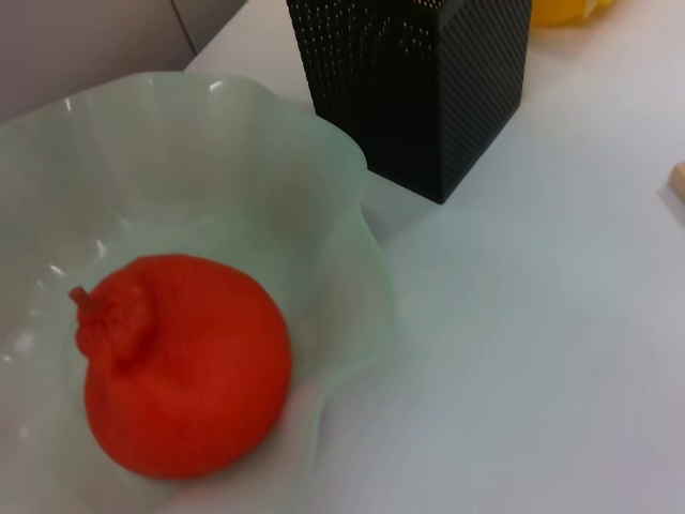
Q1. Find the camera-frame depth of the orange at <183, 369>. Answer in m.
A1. Looks like 0.221 meters.

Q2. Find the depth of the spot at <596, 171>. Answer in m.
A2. Looks like 0.296 meters.

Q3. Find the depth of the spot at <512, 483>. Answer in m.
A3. Looks like 0.237 meters.

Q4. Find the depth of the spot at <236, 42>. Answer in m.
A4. Looks like 0.381 meters.

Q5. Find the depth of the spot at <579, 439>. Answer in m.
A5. Looks like 0.240 meters.

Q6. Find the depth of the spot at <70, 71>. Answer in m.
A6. Looks like 0.353 meters.

